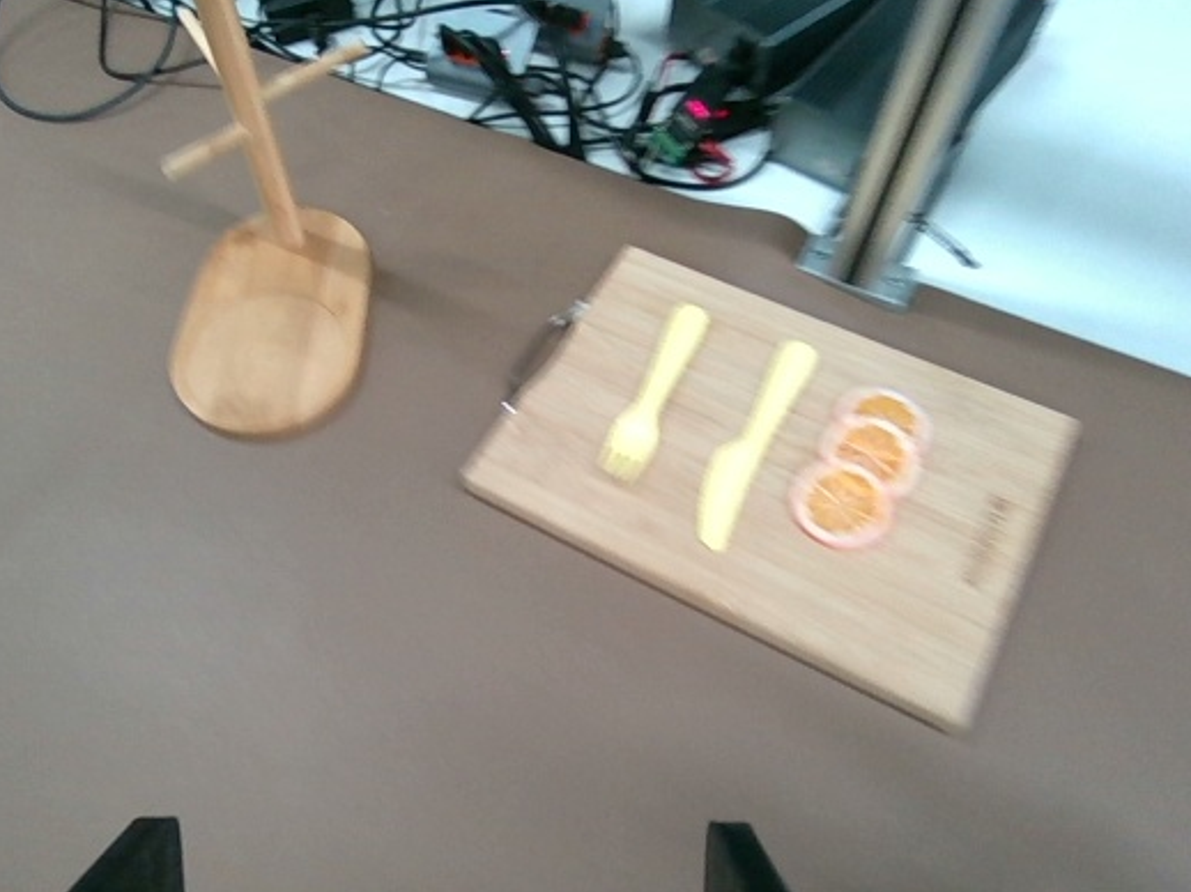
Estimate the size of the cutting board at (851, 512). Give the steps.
Physical size ~ 33.2 cm
Opposite edges: (530, 386), (1025, 580)
Apparent size = sqrt((1025 - 530)**2 + (580 - 386)**2) = 532 px
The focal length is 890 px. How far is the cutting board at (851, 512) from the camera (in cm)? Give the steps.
Distance from the camera = focal length * physical size / apparent size = 890 * 33.2 / 532 = 55.5 cm
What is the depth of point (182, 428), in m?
0.63
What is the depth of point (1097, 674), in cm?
51.6
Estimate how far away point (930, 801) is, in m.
0.49
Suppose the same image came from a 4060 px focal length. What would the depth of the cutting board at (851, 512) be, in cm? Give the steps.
Distance from the camera = focal length * physical size / apparent size = 4060 * 33.2 / 532 = 253.4 cm
